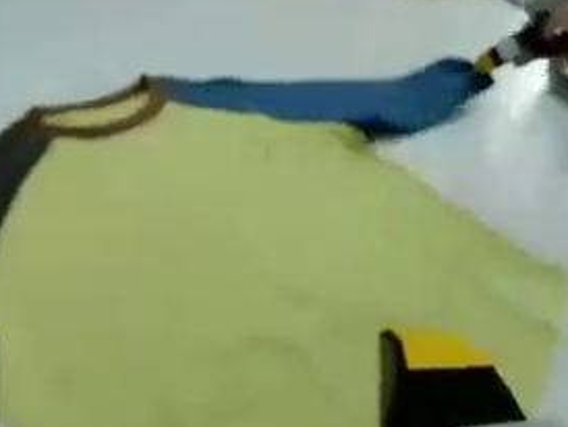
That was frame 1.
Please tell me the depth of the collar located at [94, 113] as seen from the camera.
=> 36.8 cm from the camera.
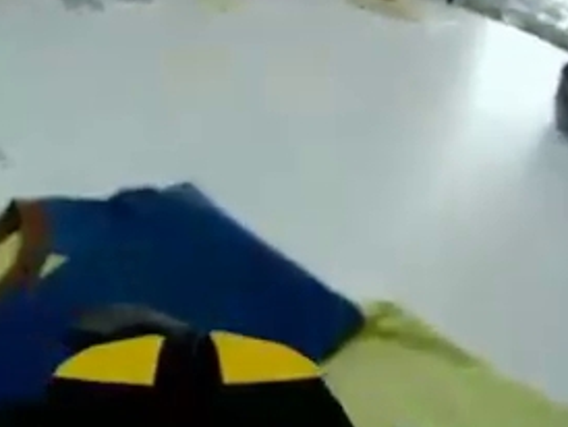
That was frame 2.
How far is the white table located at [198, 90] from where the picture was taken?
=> Roughly 44.6 cm.
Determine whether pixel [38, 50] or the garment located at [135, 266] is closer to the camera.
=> The garment located at [135, 266] sits closer.
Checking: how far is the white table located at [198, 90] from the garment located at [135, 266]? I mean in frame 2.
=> Approximately 26.6 cm.
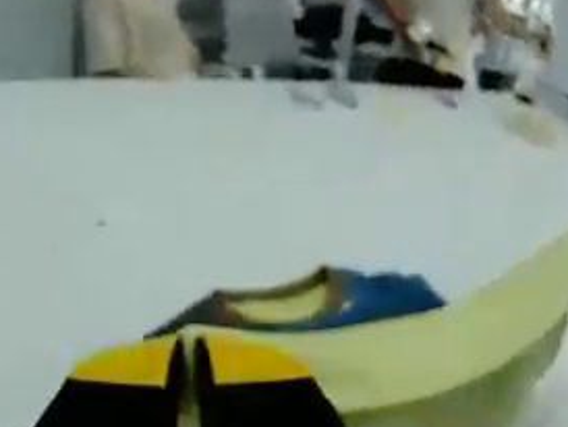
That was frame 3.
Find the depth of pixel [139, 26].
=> I'd estimate 142.2 cm.
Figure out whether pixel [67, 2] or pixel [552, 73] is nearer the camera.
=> The nearer one is pixel [67, 2].
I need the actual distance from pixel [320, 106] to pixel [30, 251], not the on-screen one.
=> They're about 77.3 cm apart.
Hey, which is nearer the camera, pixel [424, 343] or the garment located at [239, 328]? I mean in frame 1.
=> Going with pixel [424, 343].
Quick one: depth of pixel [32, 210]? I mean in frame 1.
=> I'd say 26.5 cm.
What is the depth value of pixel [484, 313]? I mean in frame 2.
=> Pixel [484, 313] sits about 27.3 cm away.
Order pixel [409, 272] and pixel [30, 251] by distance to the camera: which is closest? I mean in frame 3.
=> I'd say pixel [30, 251].
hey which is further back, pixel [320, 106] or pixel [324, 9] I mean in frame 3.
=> I think pixel [324, 9].
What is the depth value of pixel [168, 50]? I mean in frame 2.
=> It's roughly 52.3 cm from the lens.
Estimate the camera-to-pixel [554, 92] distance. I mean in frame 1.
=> It's roughly 72.6 cm from the lens.
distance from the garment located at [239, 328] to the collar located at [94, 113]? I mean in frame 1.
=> About 24.9 cm.
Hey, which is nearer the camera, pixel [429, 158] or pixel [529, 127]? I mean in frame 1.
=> That would be pixel [429, 158].
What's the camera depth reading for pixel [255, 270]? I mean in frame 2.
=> 24.6 cm.
